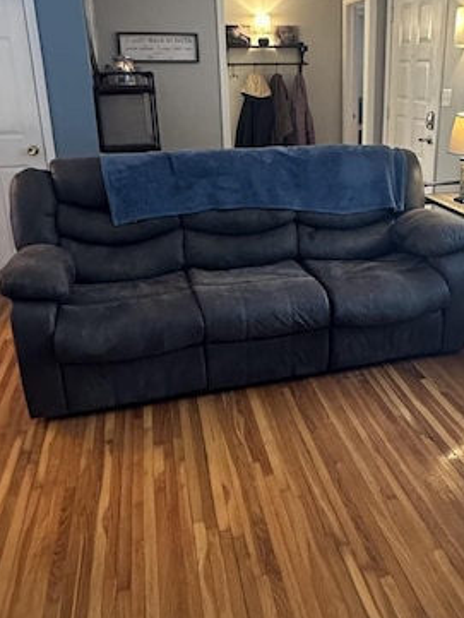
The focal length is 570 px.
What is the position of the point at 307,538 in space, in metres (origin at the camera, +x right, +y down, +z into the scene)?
(0.26, 0.71, 1.87)

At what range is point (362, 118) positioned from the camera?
553 cm

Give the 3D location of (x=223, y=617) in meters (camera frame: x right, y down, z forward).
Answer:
(0.00, 0.82, 1.66)

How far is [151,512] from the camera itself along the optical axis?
81.1 inches

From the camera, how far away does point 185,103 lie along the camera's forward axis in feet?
16.4

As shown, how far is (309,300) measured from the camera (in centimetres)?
263

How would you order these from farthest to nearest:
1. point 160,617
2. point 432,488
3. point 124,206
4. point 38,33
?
point 38,33, point 124,206, point 432,488, point 160,617

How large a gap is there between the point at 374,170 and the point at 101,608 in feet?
8.00

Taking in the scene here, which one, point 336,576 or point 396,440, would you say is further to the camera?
point 396,440

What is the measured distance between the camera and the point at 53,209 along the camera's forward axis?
9.89 ft

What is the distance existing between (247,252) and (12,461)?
1434mm

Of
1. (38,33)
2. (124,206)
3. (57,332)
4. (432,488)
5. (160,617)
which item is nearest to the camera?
(160,617)

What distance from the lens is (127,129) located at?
489cm

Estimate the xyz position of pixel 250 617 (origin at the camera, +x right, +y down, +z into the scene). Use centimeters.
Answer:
(7, 82, 165)

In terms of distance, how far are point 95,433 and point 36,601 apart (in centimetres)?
80

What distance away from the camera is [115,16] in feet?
15.4

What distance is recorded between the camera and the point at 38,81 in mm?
3851

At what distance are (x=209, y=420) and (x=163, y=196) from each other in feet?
3.96

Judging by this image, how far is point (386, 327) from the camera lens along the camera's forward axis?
2.73 meters

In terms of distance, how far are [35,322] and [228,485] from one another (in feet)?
3.38

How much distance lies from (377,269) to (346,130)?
12.0 ft

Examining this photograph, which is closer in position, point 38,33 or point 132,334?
point 132,334
